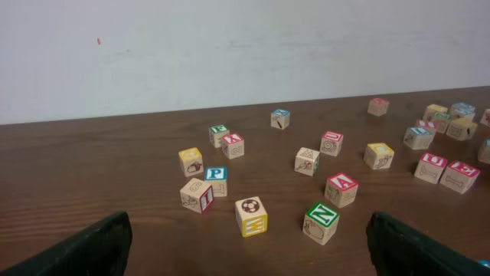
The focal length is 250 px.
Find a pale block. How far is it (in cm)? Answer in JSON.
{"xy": [460, 175], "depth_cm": 33.7}
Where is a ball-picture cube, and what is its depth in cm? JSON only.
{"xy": [189, 156], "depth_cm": 38.3}
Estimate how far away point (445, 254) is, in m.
0.060
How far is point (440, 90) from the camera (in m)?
0.697
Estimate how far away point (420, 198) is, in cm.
33.8
